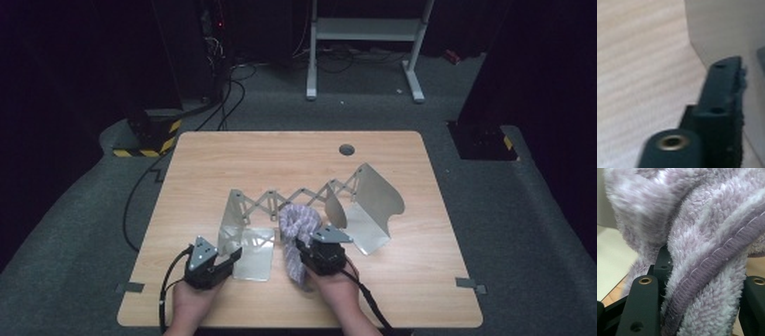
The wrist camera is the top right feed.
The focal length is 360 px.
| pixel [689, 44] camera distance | 183 mm |
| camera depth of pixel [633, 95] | 166 mm |
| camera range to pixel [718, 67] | 98 mm |
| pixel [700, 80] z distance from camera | 167 mm |
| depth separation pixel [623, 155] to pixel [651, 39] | 41 mm |
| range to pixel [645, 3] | 207 mm |
